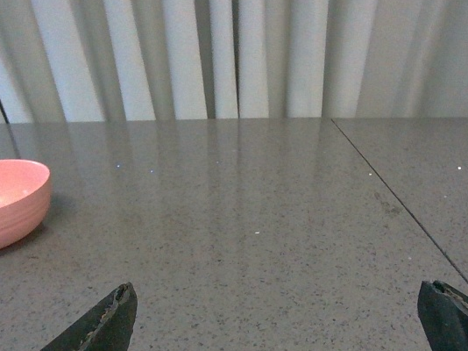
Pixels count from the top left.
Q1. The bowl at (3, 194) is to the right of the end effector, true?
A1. nope

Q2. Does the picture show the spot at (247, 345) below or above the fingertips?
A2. Below.

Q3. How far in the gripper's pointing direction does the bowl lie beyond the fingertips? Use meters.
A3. 0.266 m forward.

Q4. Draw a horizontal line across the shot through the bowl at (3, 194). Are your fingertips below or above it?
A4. Below.

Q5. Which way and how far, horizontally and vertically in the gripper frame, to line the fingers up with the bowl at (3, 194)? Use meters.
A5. 0.270 m left; 0.106 m down.

